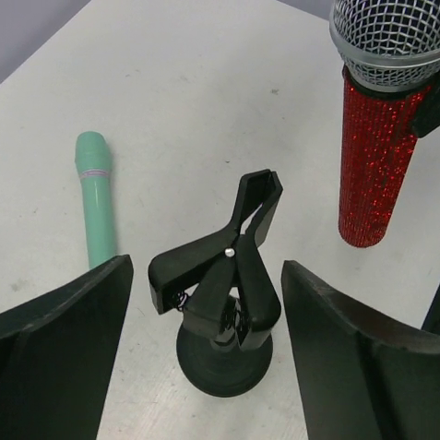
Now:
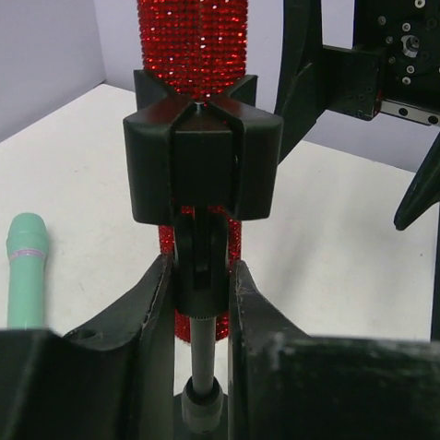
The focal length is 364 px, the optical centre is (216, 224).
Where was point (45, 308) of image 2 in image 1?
[114, 221]
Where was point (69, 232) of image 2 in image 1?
[127, 147]
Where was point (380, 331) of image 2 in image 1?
[400, 261]
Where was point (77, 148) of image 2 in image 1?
[127, 46]
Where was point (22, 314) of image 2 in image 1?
[97, 229]
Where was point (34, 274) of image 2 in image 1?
[102, 193]
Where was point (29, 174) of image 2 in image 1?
[84, 79]
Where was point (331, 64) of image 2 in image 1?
moved
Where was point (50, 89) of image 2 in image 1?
out of view
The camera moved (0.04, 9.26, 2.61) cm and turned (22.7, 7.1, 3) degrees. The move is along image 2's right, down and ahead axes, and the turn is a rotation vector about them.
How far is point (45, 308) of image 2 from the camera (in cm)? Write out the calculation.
Match in image 1: (114, 221)
Lens distortion: small
Corrected for the turn = (114, 221) rotated by (-22.7, -7.1, -3) degrees = (56, 384)
Disparity in y = 384 - 308 = 76 px
Pixels from centre = 384 - 224 = 160 px
Depth = (focal length · move down - pixels from centre · move ahead) / disparity = (364 · 9.26 - 160 · 2.61) / 76 = (3370.64 - 417.6) / 76 = 2953.04 / 76 = 38.9 cm
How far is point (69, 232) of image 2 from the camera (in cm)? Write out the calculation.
Match in image 1: (127, 147)
Lens distortion: small
Corrected for the turn = (127, 147) rotated by (-22.7, -7.1, -3) degrees = (77, 299)
Disparity in y = 299 - 232 = 67 px
Pixels from centre = 299 - 224 = 75 px
Depth = (focal length · move down - pixels from centre · move ahead) / disparity = (364 · 9.26 - 75 · 2.61) / 67 = (3370.64 - 195.75) / 67 = 3174.89 / 67 = 47.4 cm
